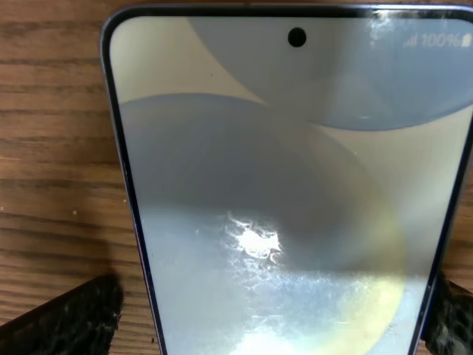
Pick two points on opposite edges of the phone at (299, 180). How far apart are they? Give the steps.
True size ≈ 7.7 cm
Edge pixels: (125, 180), (462, 180)
Size in the image = 462 − 125 = 337 px
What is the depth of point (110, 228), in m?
0.09
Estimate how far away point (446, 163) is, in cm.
7.1
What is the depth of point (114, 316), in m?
0.09
